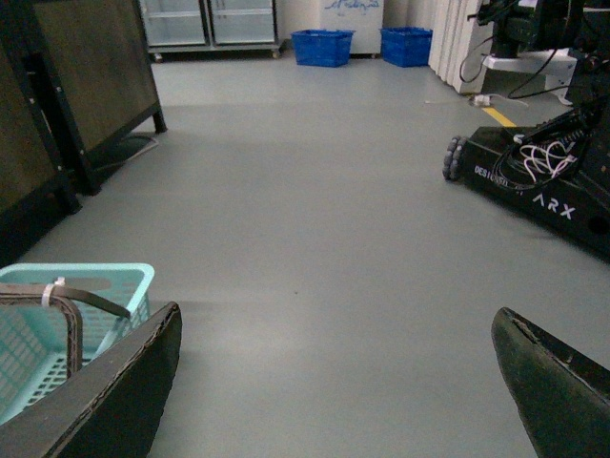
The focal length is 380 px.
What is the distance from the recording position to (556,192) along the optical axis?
1019mm

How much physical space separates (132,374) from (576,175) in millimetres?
1207

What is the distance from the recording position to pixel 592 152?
37.19 inches

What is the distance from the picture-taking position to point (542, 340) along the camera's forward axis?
84mm

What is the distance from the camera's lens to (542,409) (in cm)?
8.1

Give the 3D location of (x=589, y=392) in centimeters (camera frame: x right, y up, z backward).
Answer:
(5.3, -2.9, -7.0)

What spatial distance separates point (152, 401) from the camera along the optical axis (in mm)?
85

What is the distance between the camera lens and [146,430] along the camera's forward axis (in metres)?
0.08

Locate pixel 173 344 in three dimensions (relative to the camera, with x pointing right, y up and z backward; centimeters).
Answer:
(-3.2, -2.7, -9.1)

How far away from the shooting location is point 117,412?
7.0 cm

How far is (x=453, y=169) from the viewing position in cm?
133.4

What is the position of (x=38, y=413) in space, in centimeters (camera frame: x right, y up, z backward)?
(-4.6, -3.1, -6.5)

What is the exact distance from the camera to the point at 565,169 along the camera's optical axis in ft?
3.30
